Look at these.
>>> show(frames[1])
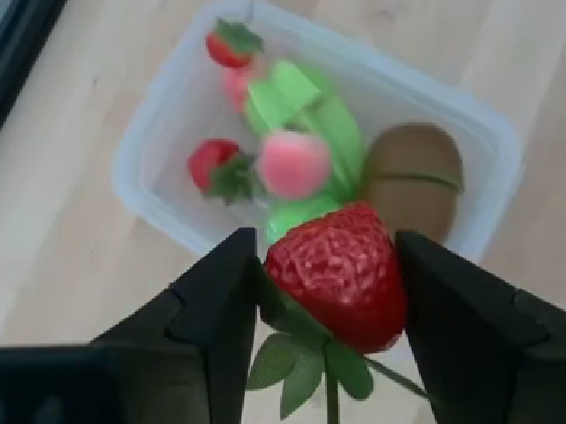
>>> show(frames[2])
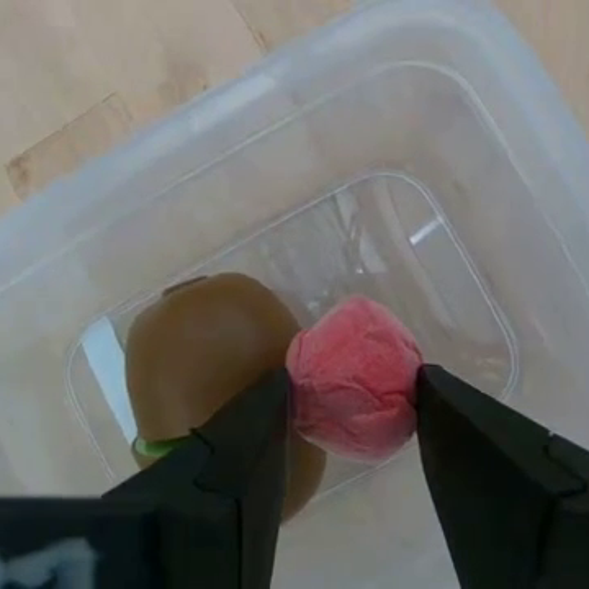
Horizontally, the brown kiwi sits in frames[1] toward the right.
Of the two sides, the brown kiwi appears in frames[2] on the left.
